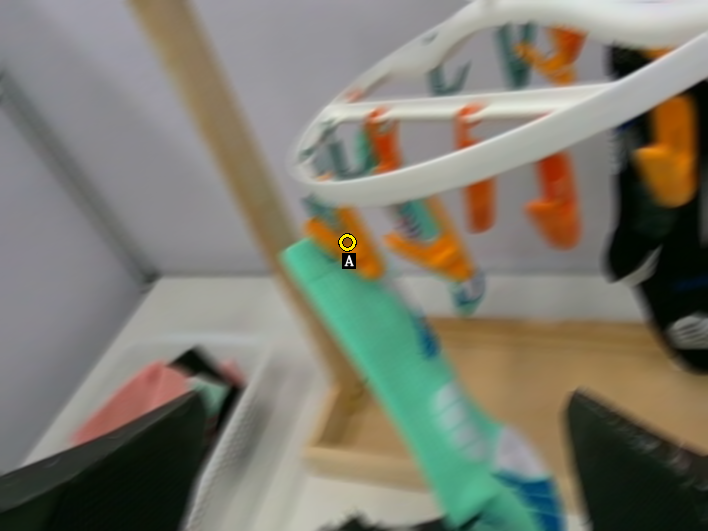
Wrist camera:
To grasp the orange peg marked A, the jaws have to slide left.
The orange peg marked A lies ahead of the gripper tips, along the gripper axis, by 7.2 inches.
